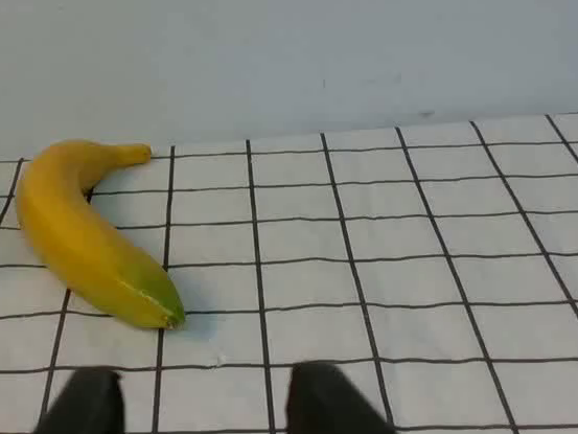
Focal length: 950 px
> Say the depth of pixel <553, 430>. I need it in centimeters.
37.8
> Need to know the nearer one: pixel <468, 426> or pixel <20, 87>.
pixel <468, 426>
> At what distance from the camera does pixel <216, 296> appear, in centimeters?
45.2
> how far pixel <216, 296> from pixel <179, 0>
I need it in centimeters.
19.1
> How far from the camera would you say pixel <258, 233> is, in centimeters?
49.9
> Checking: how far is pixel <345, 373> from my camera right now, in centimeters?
40.4
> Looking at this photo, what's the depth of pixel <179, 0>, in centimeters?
54.5
